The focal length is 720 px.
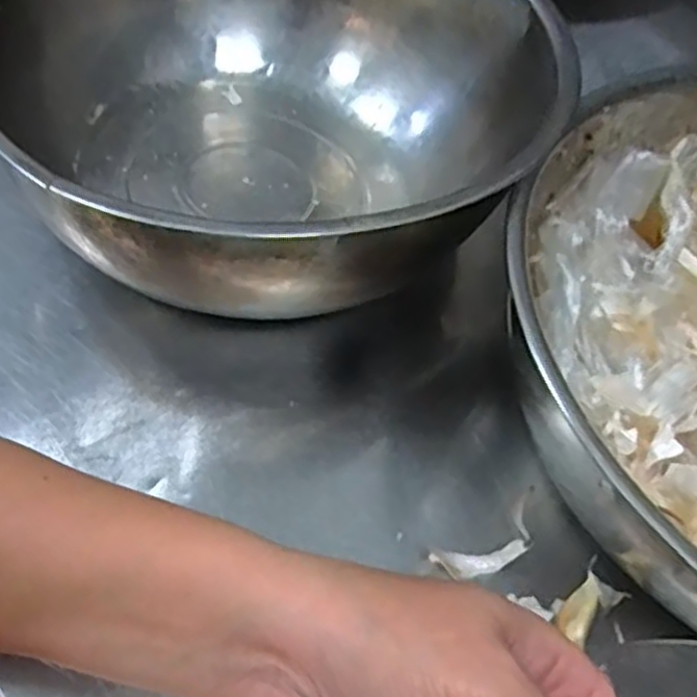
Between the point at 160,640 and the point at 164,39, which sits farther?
the point at 164,39

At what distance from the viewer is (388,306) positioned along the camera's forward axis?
39.9cm

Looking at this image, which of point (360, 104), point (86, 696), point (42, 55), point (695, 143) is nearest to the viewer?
point (86, 696)

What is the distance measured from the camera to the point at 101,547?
0.687 feet

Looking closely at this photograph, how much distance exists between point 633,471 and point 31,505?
234 millimetres

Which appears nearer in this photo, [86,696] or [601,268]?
[86,696]

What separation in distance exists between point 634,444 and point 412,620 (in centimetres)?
15.8

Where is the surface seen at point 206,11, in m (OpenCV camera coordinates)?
(-0.090, -0.205, 0.453)

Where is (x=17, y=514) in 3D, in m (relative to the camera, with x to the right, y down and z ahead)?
(-0.105, 0.053, 0.212)

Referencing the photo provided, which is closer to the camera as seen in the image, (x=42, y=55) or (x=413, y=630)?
(x=413, y=630)

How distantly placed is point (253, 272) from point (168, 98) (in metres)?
0.218

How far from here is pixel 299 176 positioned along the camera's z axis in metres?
0.450

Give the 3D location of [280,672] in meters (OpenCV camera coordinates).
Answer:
(-0.020, 0.093, 0.200)

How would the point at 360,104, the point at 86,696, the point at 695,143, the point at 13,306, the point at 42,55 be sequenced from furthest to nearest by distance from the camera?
the point at 360,104, the point at 695,143, the point at 42,55, the point at 13,306, the point at 86,696

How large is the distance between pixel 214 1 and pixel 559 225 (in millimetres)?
248

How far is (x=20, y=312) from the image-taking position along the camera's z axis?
349 millimetres

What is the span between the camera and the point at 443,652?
0.187 metres

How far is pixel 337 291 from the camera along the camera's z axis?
1.075ft

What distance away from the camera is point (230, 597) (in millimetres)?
200

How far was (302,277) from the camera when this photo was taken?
0.980 feet

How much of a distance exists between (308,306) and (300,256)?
0.158 ft

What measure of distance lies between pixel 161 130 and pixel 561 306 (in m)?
0.258

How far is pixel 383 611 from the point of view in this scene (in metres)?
0.194
